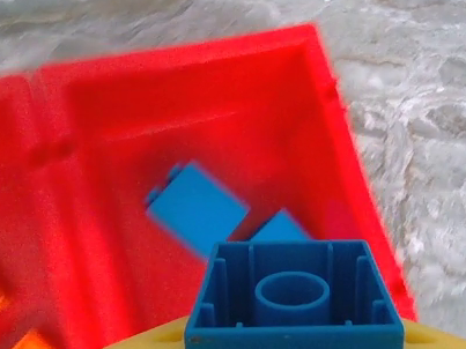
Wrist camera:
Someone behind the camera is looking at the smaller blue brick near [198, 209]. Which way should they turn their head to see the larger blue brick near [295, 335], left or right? right
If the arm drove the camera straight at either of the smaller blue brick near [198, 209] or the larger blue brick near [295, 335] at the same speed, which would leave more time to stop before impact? the smaller blue brick
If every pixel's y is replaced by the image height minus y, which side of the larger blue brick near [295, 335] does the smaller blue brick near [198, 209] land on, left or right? left
